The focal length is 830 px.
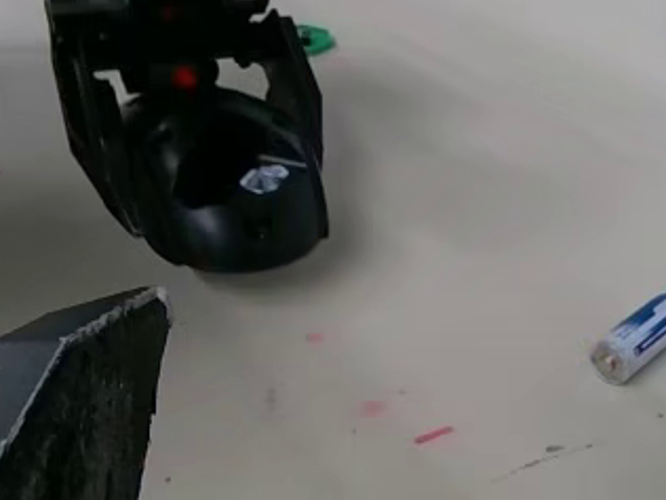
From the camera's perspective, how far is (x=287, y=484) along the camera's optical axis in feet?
0.686

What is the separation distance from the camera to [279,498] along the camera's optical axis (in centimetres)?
20.5

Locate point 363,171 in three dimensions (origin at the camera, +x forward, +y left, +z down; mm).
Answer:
(354, -13, -33)

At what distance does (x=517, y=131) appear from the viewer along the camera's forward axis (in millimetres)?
389

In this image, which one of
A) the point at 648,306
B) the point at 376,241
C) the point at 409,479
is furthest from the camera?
the point at 376,241

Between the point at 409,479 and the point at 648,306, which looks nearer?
the point at 409,479

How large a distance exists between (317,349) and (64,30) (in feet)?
0.444

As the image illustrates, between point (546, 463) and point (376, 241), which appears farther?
point (376, 241)

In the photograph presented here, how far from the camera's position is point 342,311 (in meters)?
0.272

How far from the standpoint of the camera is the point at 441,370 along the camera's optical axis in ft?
0.803

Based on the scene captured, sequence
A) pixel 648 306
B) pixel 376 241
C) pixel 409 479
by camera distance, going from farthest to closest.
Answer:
pixel 376 241 → pixel 648 306 → pixel 409 479

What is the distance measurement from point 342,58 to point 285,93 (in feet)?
0.600

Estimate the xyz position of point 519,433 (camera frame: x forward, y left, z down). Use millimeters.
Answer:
(221, -51, 50)

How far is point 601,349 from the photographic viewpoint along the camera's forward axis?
0.786 ft

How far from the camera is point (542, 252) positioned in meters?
0.298

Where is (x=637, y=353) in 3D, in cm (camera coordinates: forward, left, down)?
(23.5, -8.8, 3.0)

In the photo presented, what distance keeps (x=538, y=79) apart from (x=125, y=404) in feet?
1.310

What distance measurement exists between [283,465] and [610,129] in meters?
0.255

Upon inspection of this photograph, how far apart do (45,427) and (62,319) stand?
0.053ft

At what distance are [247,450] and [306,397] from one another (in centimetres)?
2.5

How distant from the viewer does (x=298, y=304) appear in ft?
0.909

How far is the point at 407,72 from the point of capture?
458 mm
